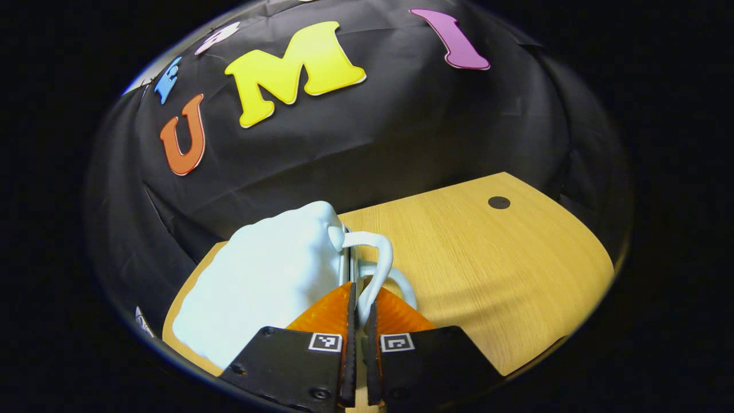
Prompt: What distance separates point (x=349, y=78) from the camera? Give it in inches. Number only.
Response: 11.8

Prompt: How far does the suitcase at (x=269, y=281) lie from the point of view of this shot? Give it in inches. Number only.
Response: 5.2

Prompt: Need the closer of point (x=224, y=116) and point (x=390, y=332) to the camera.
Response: point (x=390, y=332)

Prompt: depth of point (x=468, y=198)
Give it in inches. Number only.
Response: 14.8

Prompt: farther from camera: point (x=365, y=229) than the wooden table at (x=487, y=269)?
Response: yes

